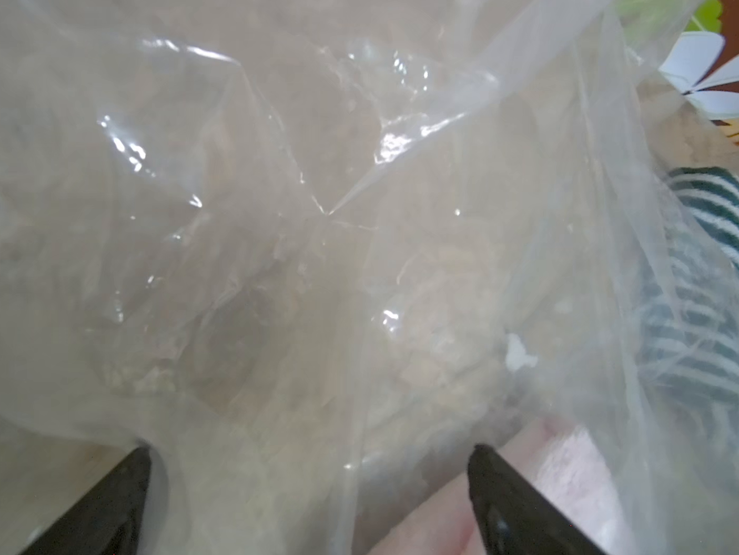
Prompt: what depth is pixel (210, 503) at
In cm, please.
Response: It's about 12.0 cm away.

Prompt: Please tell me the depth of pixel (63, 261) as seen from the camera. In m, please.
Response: Roughly 0.102 m from the viewpoint.

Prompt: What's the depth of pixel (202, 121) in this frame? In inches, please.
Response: Its depth is about 5.2 in.

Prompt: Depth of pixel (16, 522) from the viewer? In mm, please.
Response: The camera is 89 mm from pixel (16, 522).

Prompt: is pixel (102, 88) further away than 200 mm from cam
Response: no

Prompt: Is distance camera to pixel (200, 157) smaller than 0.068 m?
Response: no

